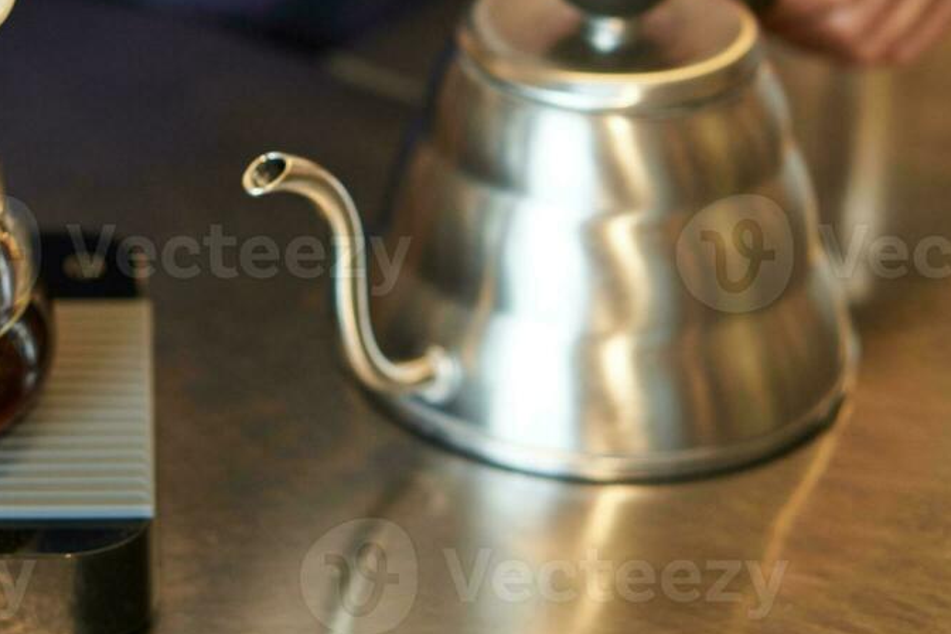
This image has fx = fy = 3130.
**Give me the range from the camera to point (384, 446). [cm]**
Point (384, 446) sits about 89.4cm away.

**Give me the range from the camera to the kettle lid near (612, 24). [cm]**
The kettle lid near (612, 24) sits about 86.9cm away.

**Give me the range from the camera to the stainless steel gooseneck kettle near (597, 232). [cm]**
The stainless steel gooseneck kettle near (597, 232) sits about 85.1cm away.

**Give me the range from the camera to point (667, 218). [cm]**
Point (667, 218) sits about 85.3cm away.

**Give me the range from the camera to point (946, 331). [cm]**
Point (946, 331) sits about 95.6cm away.

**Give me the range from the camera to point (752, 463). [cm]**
Point (752, 463) sits about 88.4cm away.

